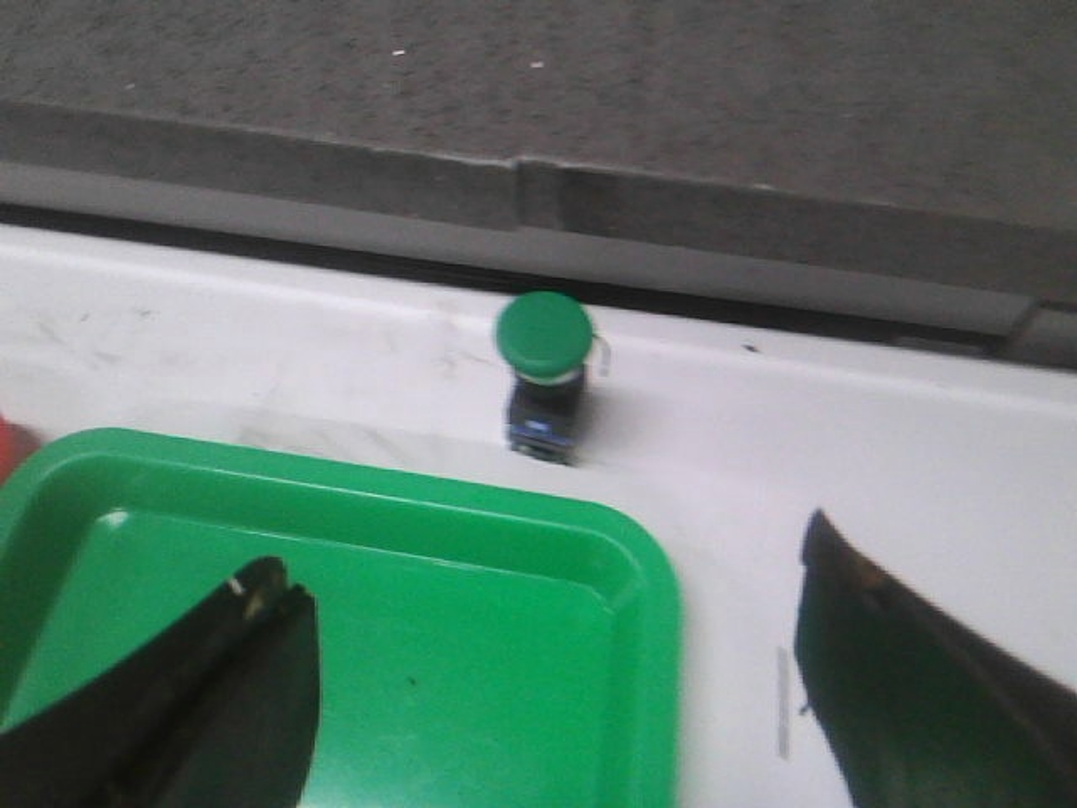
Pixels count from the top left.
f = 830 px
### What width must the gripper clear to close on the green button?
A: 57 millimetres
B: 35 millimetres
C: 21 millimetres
B

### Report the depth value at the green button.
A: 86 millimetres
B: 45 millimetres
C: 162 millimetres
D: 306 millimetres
D

